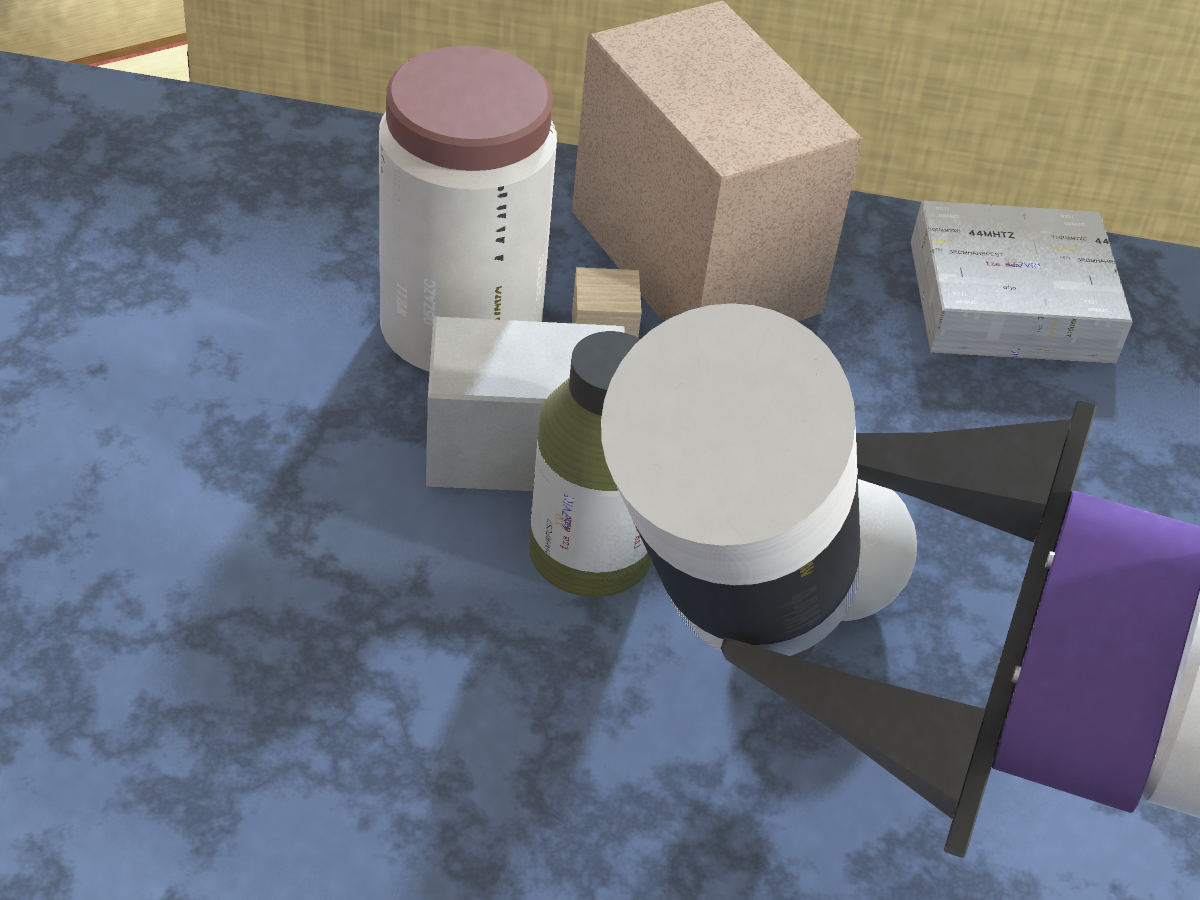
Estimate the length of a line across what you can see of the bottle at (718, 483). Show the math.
Physical size ≈ 5.8 cm
Edges: (618, 488), (857, 477)
Apparent size = sqrt((857 - 618)^2 + (488 - 477)^2) = 239 px
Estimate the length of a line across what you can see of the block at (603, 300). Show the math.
Physical size ≈ 2.8 cm
Edges: (573, 297), (640, 304)
Apparent size = sqrt((640 - 573)^2 + (304 - 297)^2) = 67 px
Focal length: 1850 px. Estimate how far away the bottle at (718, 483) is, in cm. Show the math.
Distance = focal length * physical size / apparent size = 1850 * 5.8 / 239 = 44.9 cm
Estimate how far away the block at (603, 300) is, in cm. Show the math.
Distance = focal length * physical size / apparent size = 1850 * 2.8 / 67 = 77.3 cm
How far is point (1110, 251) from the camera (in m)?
0.831
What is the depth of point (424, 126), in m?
0.690
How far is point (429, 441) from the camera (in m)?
0.715
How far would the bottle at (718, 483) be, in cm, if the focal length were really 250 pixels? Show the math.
Distance = focal length * physical size / apparent size = 250 * 5.8 / 239 = 6.1 cm
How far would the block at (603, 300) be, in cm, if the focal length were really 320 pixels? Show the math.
Distance = focal length * physical size / apparent size = 320 * 2.8 / 67 = 13.4 cm
